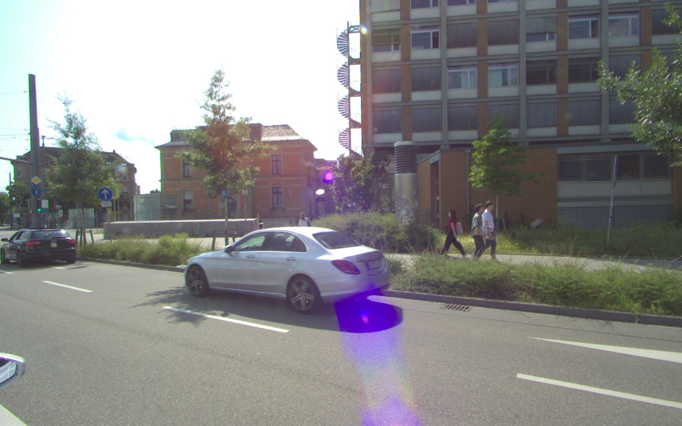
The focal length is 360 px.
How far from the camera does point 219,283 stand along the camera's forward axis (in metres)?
7.14

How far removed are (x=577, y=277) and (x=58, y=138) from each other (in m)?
21.6

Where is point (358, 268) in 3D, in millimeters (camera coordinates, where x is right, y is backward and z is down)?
(281, -5674, 858)

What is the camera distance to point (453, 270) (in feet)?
24.6

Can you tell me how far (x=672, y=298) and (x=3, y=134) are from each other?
3131cm

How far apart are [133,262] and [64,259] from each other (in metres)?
3.32

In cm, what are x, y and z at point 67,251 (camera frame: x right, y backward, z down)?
(-1056, -1376, 142)

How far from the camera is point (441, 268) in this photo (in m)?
7.64

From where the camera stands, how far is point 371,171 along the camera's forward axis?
28093 mm

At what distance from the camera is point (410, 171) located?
47.4ft

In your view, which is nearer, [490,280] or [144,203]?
[490,280]

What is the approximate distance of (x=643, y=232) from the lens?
13.0 metres

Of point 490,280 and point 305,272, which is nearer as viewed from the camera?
point 305,272

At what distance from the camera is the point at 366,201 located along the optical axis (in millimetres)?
31783

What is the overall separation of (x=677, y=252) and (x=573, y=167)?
10622 mm

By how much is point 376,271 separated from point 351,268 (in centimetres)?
44

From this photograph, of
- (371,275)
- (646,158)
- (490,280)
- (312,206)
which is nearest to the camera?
(371,275)

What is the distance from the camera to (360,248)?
6.12 m

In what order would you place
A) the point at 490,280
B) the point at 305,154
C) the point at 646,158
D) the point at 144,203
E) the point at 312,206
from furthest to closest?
the point at 312,206, the point at 305,154, the point at 144,203, the point at 646,158, the point at 490,280

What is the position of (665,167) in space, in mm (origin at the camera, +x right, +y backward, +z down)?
(17645, -19405, -2382)

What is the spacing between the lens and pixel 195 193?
47.9 meters

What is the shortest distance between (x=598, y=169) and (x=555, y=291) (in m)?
17.5

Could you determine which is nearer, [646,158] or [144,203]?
[646,158]
